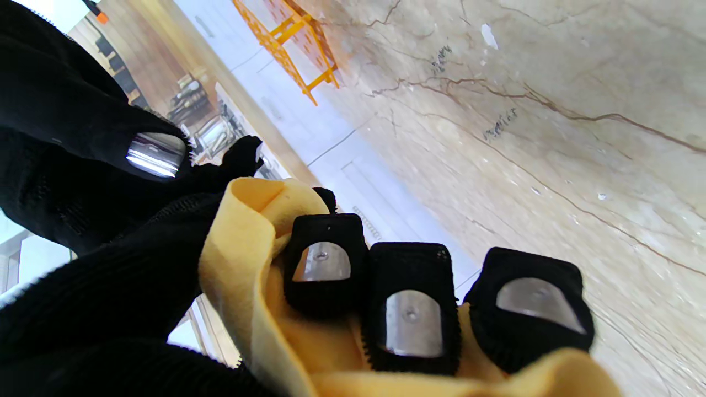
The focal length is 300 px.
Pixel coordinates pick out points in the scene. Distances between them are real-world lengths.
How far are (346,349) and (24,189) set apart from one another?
14.6cm

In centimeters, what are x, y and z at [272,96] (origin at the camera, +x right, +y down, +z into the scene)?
(-16.6, -25.7, 68.7)

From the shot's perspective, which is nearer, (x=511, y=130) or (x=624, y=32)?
(x=624, y=32)

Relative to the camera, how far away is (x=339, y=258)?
7.1 centimetres

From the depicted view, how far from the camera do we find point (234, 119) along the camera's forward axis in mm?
683

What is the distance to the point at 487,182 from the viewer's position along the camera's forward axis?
24.7 centimetres

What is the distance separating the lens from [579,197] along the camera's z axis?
0.159m

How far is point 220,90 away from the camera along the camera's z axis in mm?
719

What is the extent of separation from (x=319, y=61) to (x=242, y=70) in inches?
15.92

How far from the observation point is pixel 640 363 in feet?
0.720

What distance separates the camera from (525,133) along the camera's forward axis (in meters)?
0.164

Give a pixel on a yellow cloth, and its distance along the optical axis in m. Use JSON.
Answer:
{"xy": [265, 287], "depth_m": 0.064}

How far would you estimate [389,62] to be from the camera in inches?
9.97

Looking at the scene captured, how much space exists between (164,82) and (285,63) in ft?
1.729

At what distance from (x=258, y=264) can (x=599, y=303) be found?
0.258 m

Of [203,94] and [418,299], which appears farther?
[203,94]

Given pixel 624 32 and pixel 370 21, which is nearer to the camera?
pixel 624 32

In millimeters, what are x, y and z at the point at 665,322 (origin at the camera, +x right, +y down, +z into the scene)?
(179, 63, 165)
